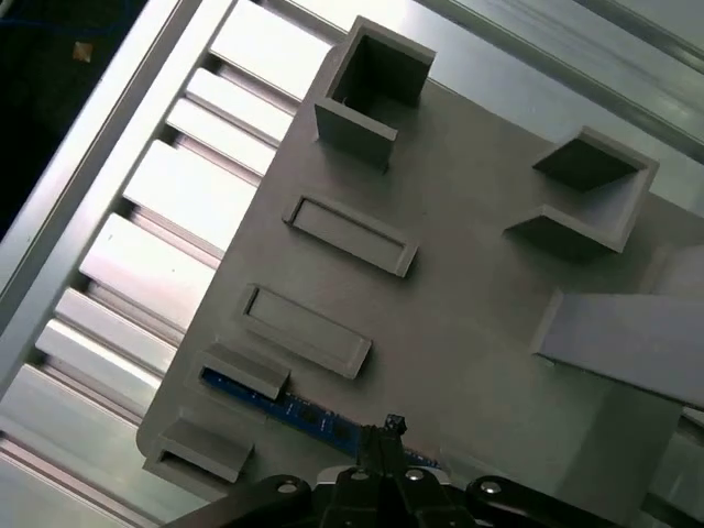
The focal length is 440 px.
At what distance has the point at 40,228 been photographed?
200 mm

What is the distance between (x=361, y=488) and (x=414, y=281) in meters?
0.108

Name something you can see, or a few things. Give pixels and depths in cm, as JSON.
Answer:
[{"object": "flat grey fixture plate", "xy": [462, 331], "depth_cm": 19.5}, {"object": "bracket", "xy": [244, 369], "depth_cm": 17.5}]

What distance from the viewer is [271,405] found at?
0.560 ft

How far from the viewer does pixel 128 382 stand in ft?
0.651

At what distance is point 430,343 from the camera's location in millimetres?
195

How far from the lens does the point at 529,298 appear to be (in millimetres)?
196

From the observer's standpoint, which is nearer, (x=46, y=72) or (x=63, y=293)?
(x=63, y=293)

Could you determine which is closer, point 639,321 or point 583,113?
point 639,321

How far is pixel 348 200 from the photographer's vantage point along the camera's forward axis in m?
0.197

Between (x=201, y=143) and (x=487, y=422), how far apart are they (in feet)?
0.602

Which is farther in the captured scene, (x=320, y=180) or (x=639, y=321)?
(x=320, y=180)

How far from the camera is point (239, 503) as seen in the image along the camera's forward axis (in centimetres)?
9.5

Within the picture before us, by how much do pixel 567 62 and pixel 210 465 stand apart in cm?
24.0

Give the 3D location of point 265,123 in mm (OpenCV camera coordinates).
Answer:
(-40, -69, 204)

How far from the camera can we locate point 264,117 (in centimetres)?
20.5

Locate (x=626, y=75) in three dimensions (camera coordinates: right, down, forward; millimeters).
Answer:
(133, -94, 208)

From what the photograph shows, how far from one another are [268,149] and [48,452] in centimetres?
17.2
